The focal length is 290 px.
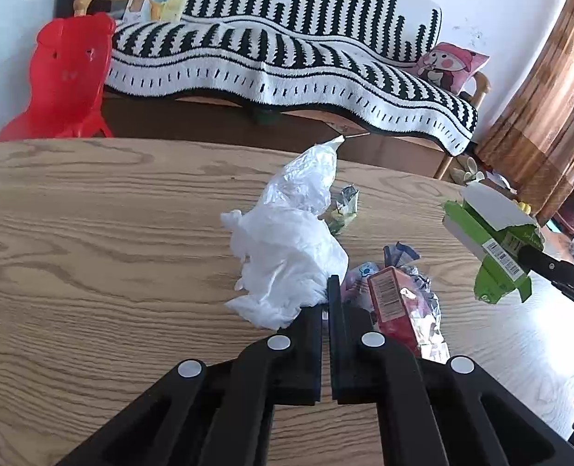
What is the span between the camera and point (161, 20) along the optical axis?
2.954 feet

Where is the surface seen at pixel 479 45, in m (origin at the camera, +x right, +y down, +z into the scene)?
(1.265, -1.262, 1.269)

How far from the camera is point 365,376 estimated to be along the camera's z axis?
69 mm

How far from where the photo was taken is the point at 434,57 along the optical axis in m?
0.979

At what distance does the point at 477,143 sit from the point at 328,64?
1.802 meters

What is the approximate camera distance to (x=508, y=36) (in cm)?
116.8

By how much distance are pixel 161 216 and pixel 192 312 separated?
0.345ft

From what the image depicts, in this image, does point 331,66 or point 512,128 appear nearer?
point 331,66

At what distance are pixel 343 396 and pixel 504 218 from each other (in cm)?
21.9

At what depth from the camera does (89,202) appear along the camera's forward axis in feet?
0.800

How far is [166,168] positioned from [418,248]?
12.16 inches

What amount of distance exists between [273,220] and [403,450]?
0.119 metres

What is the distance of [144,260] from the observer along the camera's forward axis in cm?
22.2

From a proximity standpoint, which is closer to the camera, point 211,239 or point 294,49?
point 211,239

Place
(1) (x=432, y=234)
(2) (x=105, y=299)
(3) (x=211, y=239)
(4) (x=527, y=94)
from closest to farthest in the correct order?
(2) (x=105, y=299)
(3) (x=211, y=239)
(1) (x=432, y=234)
(4) (x=527, y=94)

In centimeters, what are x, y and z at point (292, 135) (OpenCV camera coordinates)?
(2.0, -48.6, 135.9)

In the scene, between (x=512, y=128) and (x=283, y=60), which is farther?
(x=512, y=128)

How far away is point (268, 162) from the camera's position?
354 millimetres

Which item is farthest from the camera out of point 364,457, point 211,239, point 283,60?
point 283,60

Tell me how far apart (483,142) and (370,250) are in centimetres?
223.4

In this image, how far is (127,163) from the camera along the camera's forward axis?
0.966 ft

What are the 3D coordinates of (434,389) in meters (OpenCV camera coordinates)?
(0.038, 0.044, 0.061)

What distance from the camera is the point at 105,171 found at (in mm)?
277
